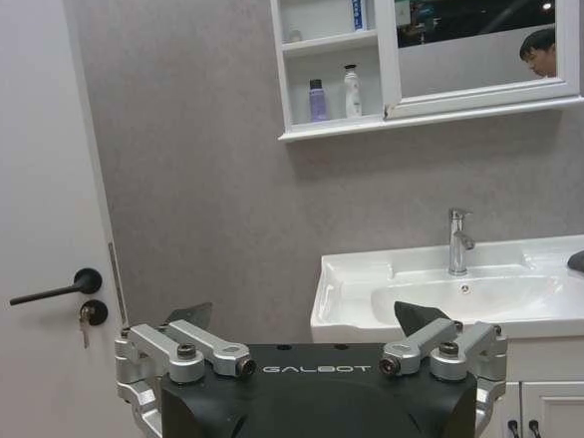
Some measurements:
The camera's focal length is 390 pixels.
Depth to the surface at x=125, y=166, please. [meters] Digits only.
0.939

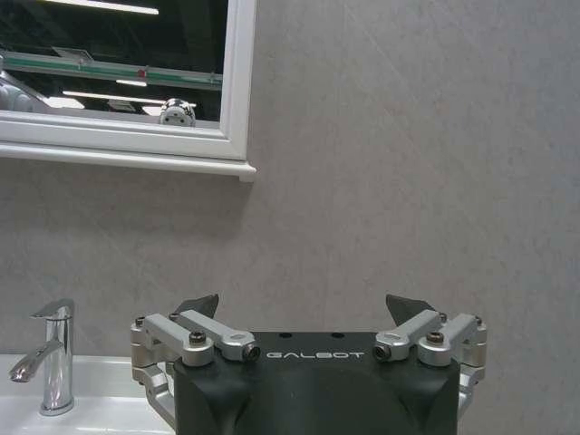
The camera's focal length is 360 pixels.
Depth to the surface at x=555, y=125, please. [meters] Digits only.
0.719

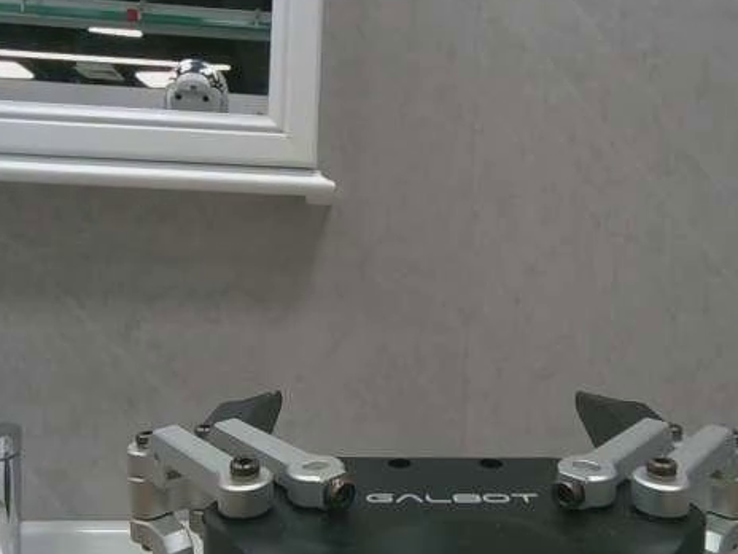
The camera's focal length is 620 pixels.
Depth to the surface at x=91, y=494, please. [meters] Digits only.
0.679

